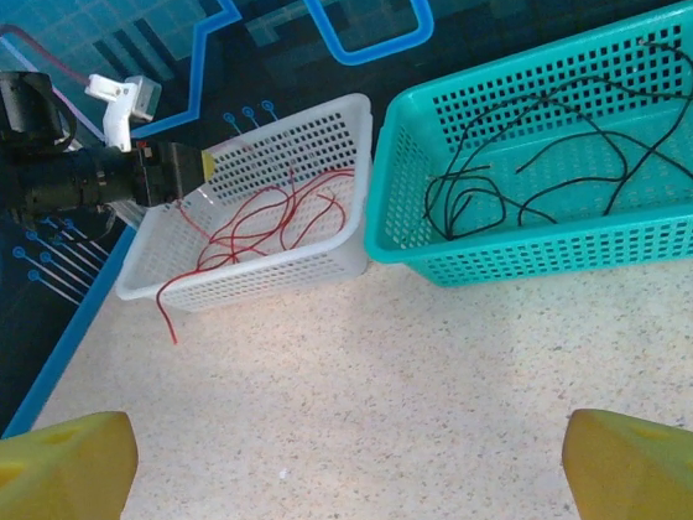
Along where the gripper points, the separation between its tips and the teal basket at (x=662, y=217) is 24.7 centimetres.
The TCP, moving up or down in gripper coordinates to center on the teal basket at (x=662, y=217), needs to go 5.2 centimetres down.
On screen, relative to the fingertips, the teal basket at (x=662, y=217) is higher.
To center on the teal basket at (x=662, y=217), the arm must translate right.
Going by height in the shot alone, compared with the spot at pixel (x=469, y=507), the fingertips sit higher.
